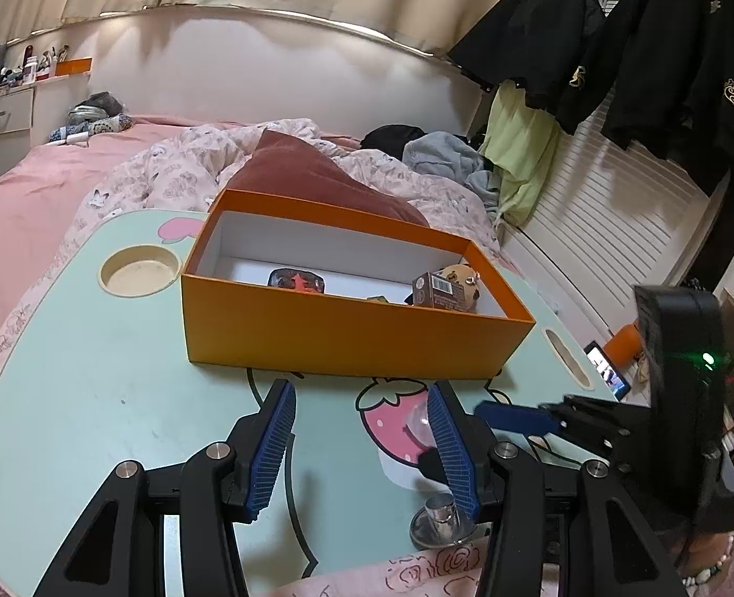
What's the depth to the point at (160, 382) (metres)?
0.162 m

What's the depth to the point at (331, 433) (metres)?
0.179 m

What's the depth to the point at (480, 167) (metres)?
1.159 m

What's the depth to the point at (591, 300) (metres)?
0.746 m

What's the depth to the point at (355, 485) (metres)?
0.156 m

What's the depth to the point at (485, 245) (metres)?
0.946 m

